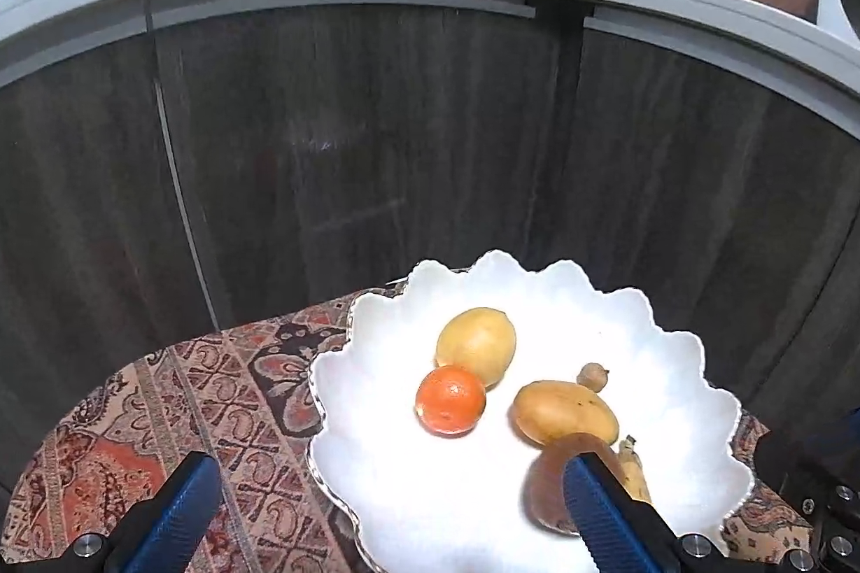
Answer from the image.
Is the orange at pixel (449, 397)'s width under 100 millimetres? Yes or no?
yes

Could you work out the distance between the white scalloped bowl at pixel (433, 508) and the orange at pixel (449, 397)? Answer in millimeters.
69 millimetres

